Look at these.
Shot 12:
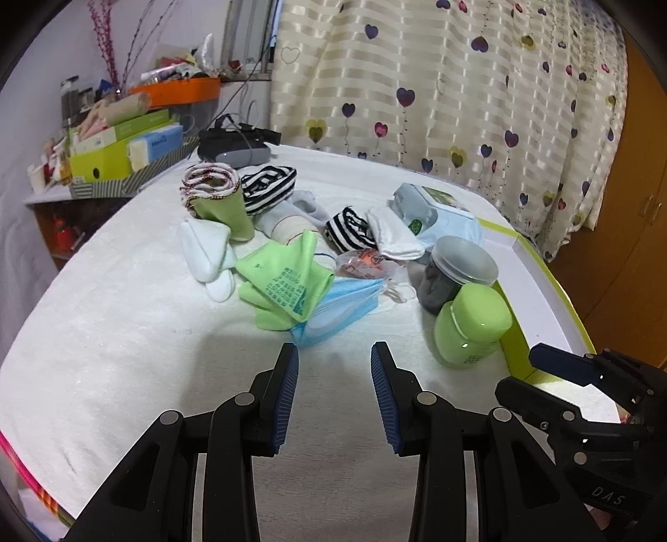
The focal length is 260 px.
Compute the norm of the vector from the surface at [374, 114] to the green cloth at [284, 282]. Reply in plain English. 70.1 cm or so.
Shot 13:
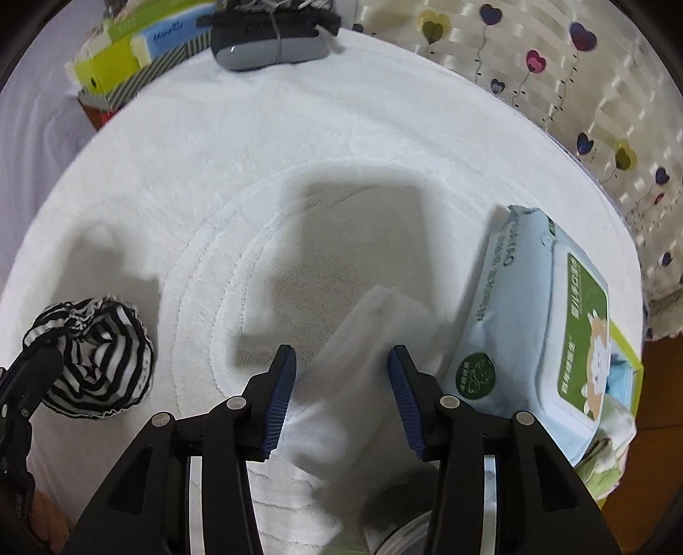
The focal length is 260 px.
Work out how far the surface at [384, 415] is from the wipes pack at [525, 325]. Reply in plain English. roughly 8.5 cm
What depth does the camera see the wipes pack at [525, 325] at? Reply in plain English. It's 9.2 cm away.
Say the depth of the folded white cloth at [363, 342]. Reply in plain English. 13.6 cm.
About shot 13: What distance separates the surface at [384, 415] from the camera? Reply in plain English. Depth: 12.8 cm.
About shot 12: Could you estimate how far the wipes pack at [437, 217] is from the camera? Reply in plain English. The depth is 26.1 cm.
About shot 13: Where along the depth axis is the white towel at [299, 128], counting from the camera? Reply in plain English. Maybe 18.2 cm.
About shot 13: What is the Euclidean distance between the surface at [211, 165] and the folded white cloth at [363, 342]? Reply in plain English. They're about 16.4 cm apart.
